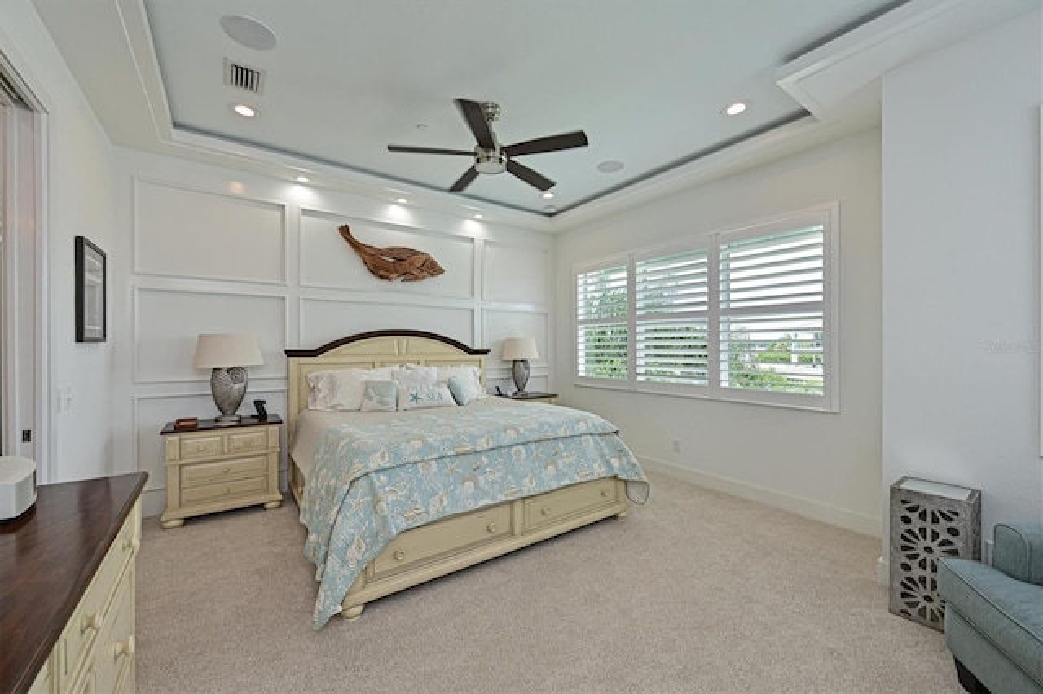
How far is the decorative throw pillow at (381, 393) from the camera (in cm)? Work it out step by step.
Edges: (362, 396), (397, 396)
Physical size ≈ 29.5 cm
Size in pixels = 397 − 362 = 35 px
Focal length ≈ 460 px
Distance = focal length × physical size / size in pixels = 460 × 29.5 / 35 = 387.7 cm
